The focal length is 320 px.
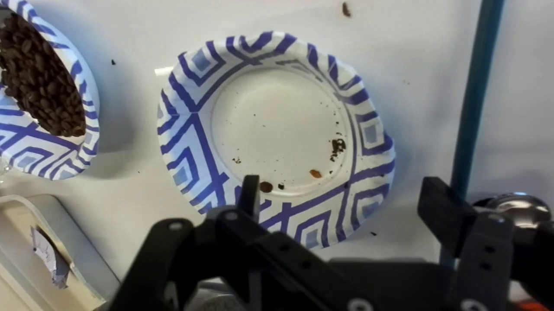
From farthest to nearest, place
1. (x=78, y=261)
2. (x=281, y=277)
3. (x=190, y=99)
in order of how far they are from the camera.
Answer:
(x=78, y=261) → (x=190, y=99) → (x=281, y=277)

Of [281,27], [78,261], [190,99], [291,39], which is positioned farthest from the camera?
[78,261]

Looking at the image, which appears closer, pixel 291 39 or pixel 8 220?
pixel 291 39

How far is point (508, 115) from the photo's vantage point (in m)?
0.18

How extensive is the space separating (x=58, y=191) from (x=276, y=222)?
0.26 meters

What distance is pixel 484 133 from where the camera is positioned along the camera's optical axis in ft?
0.61

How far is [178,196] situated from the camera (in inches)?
11.68

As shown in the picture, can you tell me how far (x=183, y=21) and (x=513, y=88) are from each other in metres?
0.20

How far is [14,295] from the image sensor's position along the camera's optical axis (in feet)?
1.48

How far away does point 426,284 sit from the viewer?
8.7cm

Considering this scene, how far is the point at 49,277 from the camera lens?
0.42m

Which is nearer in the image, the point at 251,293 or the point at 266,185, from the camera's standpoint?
the point at 251,293

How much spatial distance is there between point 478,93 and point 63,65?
0.29 metres

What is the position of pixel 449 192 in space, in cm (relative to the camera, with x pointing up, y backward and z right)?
(-1.6, -13.9, 7.4)

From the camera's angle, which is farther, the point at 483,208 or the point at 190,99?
the point at 190,99

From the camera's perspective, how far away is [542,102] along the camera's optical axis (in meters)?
0.17

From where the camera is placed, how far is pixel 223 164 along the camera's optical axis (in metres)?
0.26

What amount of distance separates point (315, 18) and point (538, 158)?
15.2 centimetres

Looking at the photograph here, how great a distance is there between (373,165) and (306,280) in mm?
120

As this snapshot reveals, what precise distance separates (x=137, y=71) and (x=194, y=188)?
0.10m

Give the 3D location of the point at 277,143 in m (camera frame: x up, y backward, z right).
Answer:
(0.010, -0.231, -0.002)

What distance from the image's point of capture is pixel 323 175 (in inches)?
9.10

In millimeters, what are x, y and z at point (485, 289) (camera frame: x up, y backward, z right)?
(-31, -75, 48)
